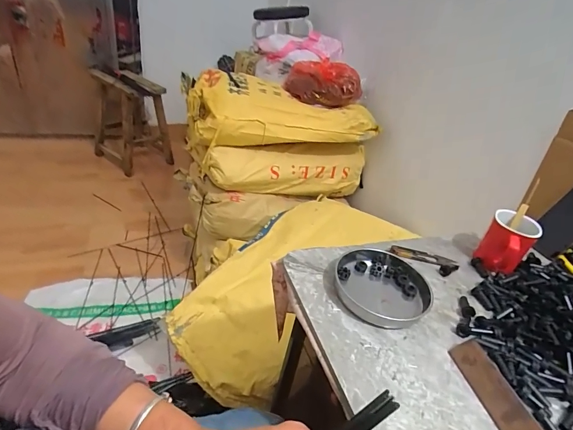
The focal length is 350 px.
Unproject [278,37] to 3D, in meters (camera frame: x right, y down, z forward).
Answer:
(-0.041, -0.932, 1.833)

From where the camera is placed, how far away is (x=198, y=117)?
1198 millimetres

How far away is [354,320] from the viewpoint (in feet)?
1.569

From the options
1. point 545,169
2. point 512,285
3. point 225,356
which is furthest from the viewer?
point 225,356

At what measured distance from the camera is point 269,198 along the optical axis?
4.259ft

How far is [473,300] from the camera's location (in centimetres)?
55.5

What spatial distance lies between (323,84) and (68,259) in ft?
4.663

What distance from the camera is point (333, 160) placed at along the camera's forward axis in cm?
136.8

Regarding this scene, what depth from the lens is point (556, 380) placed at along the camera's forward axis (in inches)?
17.27

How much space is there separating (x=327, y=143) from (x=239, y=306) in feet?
2.175

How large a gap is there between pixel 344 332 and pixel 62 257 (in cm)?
168.6

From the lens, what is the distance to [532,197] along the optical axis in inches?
31.60

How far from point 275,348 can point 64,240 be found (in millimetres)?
1417

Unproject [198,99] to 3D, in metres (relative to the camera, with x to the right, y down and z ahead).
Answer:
(-0.297, -0.391, 1.180)

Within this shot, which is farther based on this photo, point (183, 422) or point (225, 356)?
point (225, 356)

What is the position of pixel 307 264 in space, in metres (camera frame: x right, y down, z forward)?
(0.034, 0.081, 0.565)

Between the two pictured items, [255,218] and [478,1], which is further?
[255,218]

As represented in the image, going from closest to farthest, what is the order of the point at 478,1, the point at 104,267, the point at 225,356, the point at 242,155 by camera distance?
the point at 478,1, the point at 225,356, the point at 242,155, the point at 104,267

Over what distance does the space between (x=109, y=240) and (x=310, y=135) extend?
1.323 m

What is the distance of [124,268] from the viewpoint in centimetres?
166.7

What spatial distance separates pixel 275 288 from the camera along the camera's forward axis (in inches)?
25.15

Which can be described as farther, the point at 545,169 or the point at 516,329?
the point at 545,169

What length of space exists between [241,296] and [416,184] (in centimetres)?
75.7
